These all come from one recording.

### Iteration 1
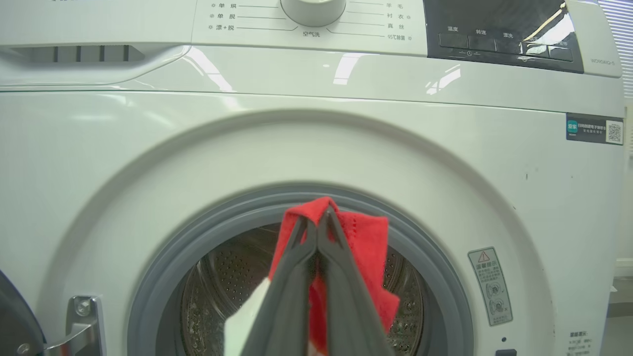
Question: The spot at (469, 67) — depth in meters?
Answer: 0.202

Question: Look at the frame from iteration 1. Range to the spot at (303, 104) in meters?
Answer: 0.202

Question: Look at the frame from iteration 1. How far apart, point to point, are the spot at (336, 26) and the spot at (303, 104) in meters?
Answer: 0.071


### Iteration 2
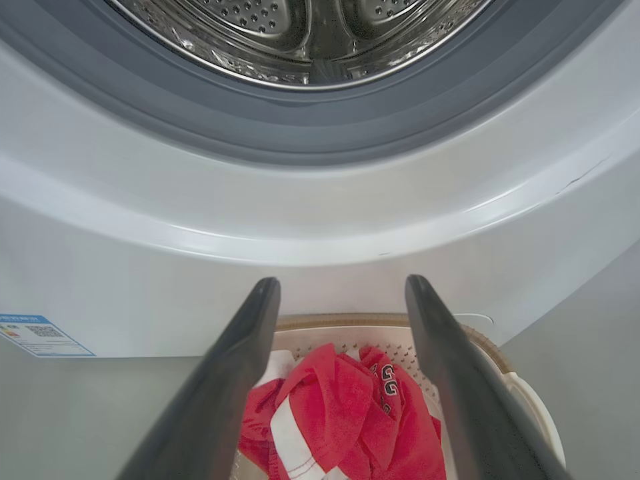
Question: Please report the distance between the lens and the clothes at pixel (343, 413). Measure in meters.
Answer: 0.242

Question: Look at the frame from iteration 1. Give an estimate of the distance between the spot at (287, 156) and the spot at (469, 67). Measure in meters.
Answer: 0.175

